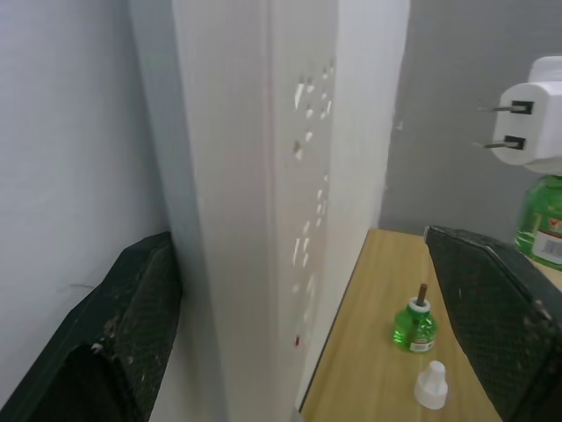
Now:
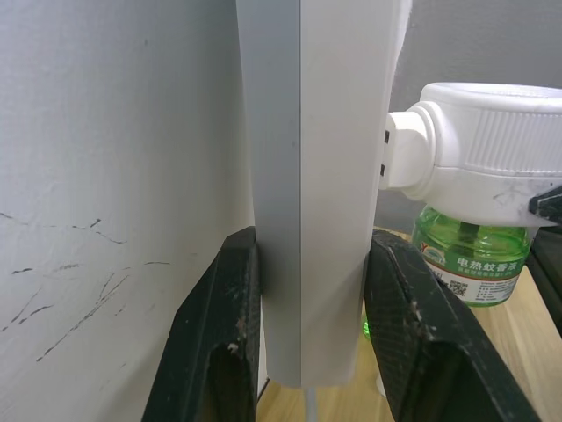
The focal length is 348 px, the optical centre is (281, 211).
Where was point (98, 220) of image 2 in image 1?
moved
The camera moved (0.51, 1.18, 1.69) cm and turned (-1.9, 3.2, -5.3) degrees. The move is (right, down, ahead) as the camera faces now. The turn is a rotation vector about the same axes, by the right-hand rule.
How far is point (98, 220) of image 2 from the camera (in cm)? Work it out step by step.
Match in image 1: it moved, so can't triangulate
Depth ≈ 8.6 cm
